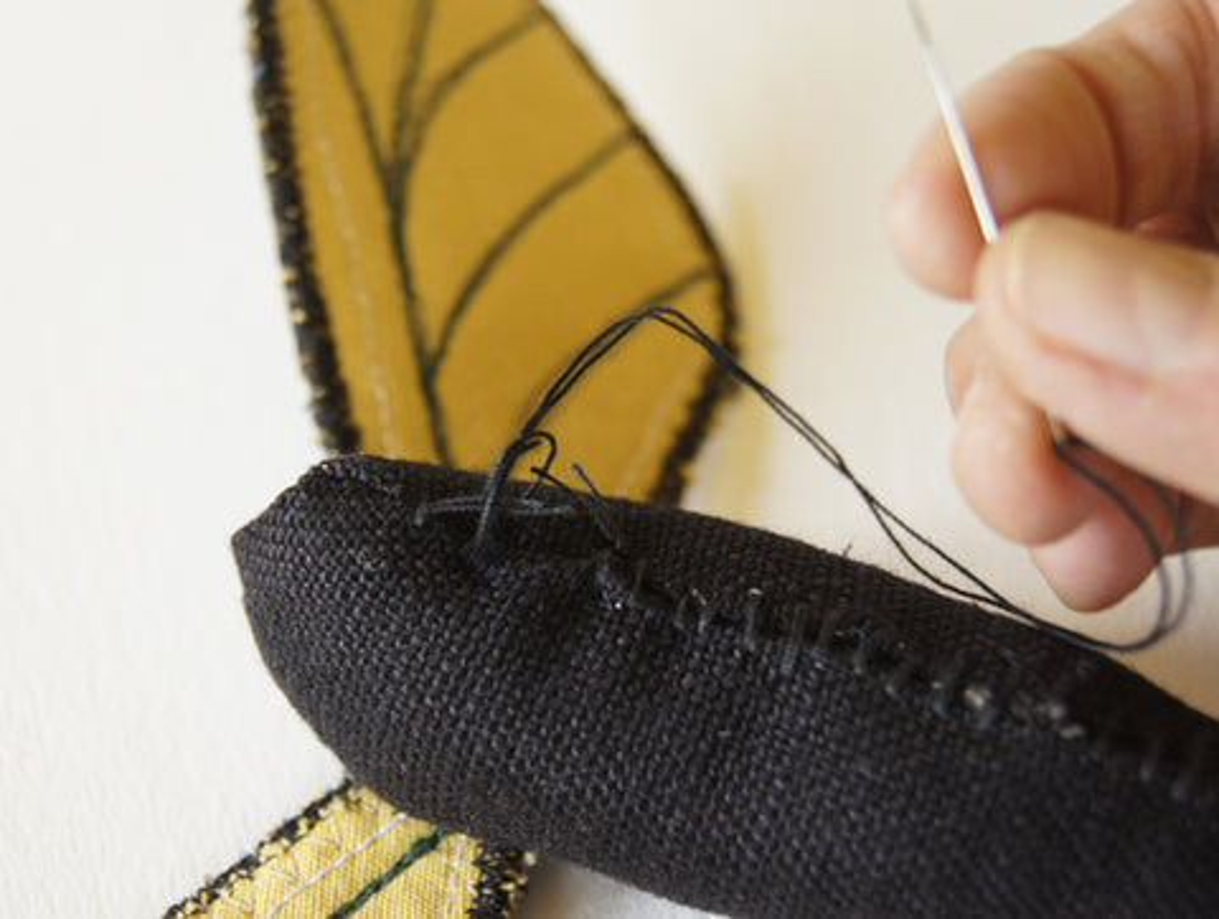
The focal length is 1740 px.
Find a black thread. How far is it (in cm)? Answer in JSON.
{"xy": [877, 509], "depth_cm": 18.5}
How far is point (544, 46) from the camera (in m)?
0.239
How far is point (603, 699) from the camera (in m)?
0.153
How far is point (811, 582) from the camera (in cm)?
15.7
